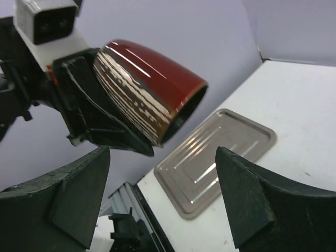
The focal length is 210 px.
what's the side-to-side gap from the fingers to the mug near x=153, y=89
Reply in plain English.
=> My estimate is 0.7 cm to the left.
